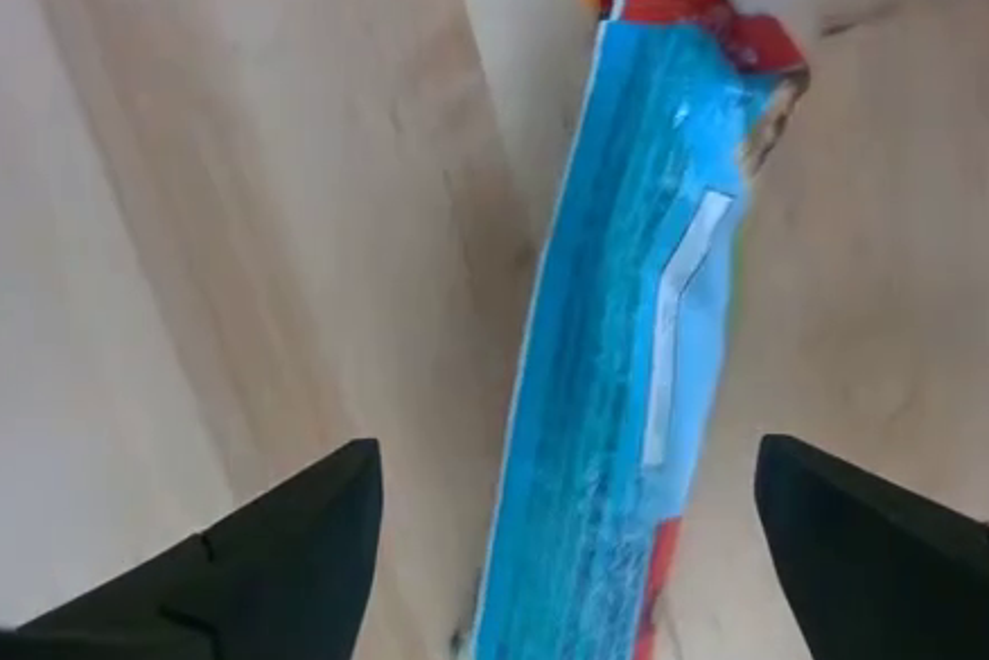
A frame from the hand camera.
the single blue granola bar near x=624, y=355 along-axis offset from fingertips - 11 mm
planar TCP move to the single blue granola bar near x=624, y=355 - 6 mm right, 15 mm up
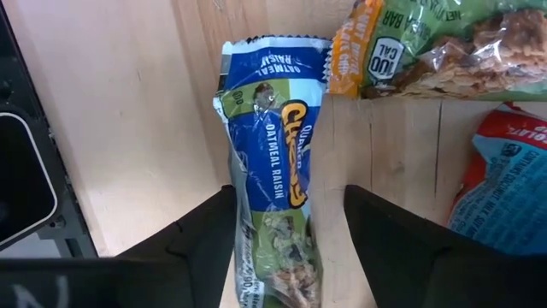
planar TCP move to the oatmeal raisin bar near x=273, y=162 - 10 mm left, 27 mm up
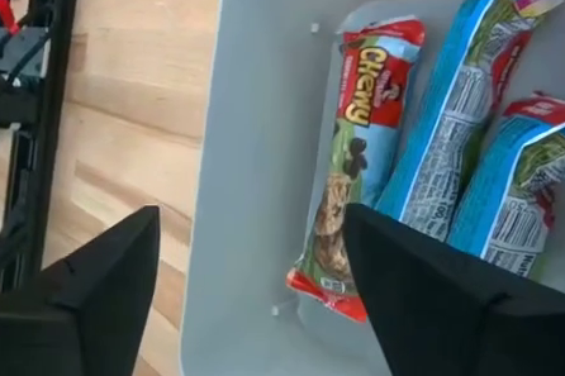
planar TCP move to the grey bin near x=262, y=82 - 7 mm right, 21 mm up
